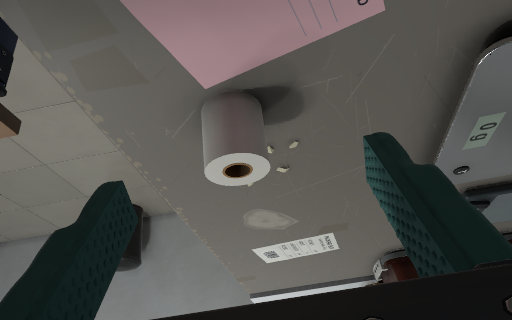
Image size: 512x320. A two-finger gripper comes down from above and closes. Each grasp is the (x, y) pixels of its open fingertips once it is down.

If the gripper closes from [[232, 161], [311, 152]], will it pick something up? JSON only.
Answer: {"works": false, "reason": "finger_hits_object"}

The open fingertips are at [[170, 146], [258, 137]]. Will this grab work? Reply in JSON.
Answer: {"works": false, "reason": "finger_hits_object"}

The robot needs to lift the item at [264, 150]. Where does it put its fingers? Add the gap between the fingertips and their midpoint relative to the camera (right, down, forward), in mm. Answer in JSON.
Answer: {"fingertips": [[191, 144], [277, 136]], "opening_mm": 74, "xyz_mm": [-18, -17, 329]}

